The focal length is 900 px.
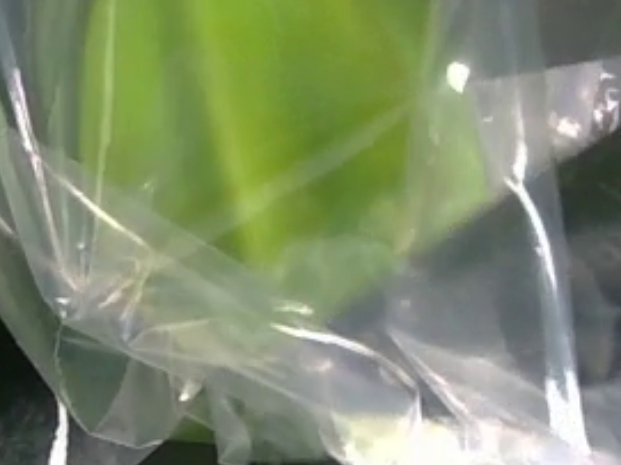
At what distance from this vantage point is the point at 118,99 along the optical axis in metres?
0.125

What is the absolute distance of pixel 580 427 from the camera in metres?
0.117

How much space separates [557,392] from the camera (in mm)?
116

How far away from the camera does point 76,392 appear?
0.472 feet

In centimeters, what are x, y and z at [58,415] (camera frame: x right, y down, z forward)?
(-4.1, 3.0, 14.3)

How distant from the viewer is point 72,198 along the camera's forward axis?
124 millimetres

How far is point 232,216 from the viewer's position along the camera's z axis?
11.6 cm

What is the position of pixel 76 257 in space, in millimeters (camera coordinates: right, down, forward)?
(-33, 4, 125)

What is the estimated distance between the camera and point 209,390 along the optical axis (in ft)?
0.389

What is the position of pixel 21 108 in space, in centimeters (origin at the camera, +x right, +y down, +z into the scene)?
(-4.2, -1.8, 12.8)

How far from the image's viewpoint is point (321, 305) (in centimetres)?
11.3

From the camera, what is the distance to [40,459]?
0.142 metres
